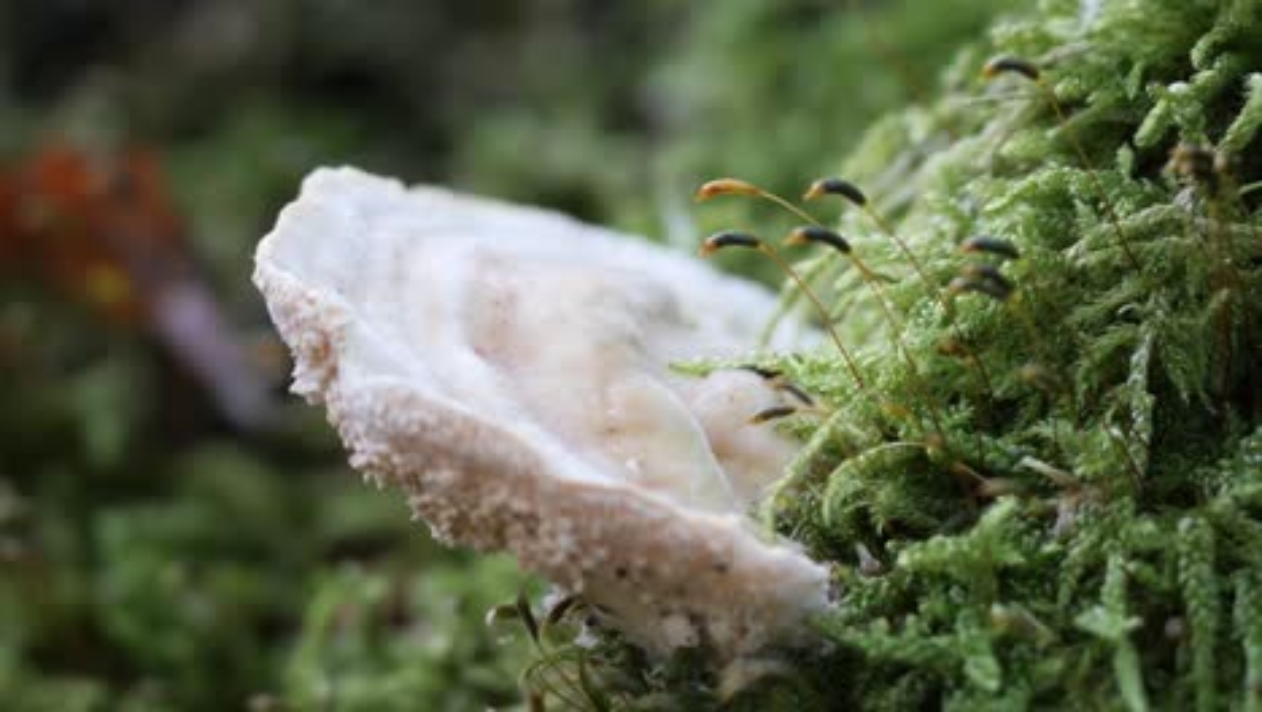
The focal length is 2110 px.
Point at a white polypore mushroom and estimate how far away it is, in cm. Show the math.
Pixel: (546, 400)
Endpoints: (287, 211), (821, 600)
Apparent size = sqrt((821 - 287)^2 + (600 - 211)^2) = 661 px
Real size ≈ 3.5 cm
Depth = focal length * real size / apparent size = 2110 * 3.5 / 661 = 11.2 cm
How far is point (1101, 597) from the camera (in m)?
0.11
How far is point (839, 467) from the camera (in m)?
0.11
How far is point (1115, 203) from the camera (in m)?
0.12
